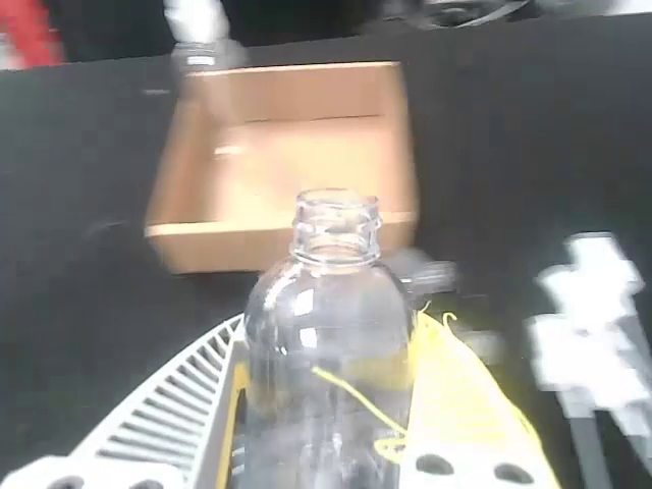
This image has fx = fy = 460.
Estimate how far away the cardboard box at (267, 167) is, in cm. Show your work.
Actual size ≈ 20.1 cm
Endpoints: (158, 174), (412, 160)
Size in the image = √((412 - 158)² + (174 - 160)²) = 254 px
Distance = focal length · actual size / size in the image = 460 · 20.1 / 254 = 36.4 cm
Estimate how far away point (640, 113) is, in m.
0.355
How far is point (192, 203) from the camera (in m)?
0.342
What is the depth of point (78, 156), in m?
0.390
